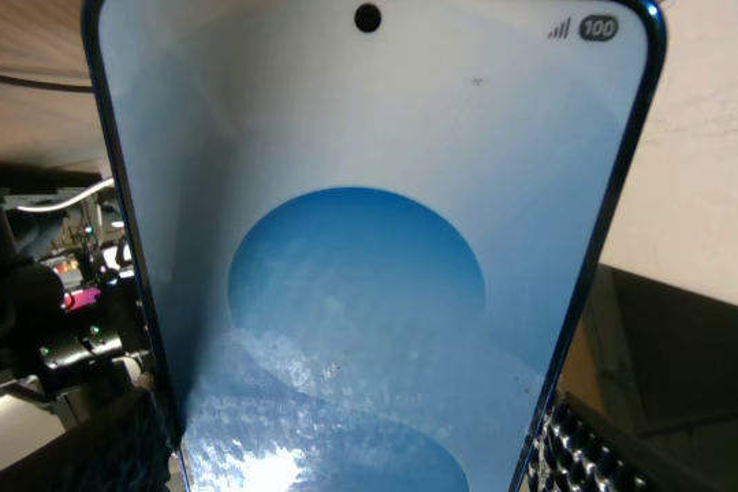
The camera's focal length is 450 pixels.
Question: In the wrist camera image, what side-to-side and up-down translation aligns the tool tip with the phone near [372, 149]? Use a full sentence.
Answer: Pointing the fingers straight at the phone near [372, 149] calls for a shift of 0.1 inches to the right and 2.2 inches up.

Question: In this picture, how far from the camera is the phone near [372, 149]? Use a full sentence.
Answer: In camera coordinates, the phone near [372, 149] has a depth of 2.5 inches.

